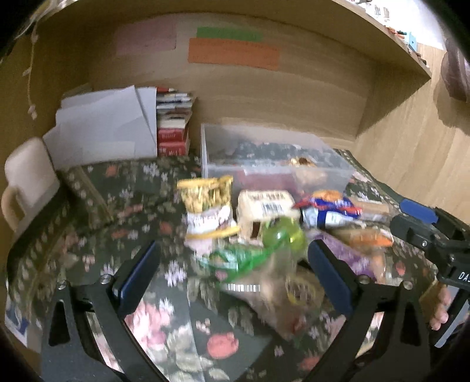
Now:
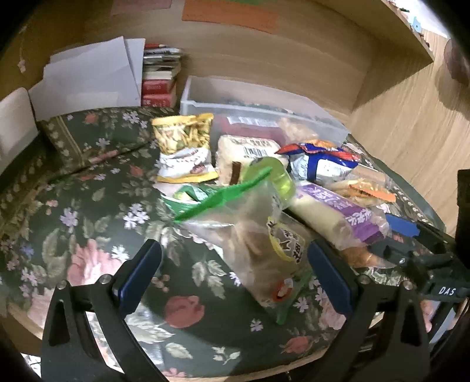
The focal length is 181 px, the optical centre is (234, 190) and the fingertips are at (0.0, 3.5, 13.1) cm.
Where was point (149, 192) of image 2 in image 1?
[181, 249]
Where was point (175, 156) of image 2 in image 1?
[201, 215]
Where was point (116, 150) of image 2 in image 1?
[142, 204]
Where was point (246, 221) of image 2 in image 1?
[269, 280]
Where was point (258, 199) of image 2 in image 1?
[277, 260]
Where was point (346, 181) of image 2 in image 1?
[350, 230]
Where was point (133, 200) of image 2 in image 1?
[169, 259]
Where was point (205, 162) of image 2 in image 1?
[228, 219]
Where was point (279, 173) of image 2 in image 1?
[294, 233]
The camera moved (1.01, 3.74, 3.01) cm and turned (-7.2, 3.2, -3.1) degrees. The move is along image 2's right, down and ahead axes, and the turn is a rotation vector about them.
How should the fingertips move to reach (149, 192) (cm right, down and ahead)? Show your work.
Match in image 1: (181, 249)
Lens distortion: too large to triangulate
Depth by eye ~ 16.4 cm
Right of the camera ~ -8.4 cm
Down from the camera ~ 0.2 cm
From the fingertips = (right, down, depth) - fingertips = (-8.4, 0.2, 16.4) - (0.0, 3.5, 13.1) = (-8.4, -3.3, 3.3) cm
If I closed now, would that point be between the fingertips? no
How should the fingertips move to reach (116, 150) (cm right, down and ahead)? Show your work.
Match in image 1: (142, 204)
Lens distortion: too large to triangulate
Depth by eye ~ 20.2 cm
Right of the camera ~ -15.9 cm
Down from the camera ~ -5.4 cm
From the fingertips = (right, down, depth) - fingertips = (-15.9, -5.4, 20.2) - (0.0, 3.5, 13.1) = (-15.9, -8.9, 7.1) cm
If I closed now, would that point be between the fingertips? no
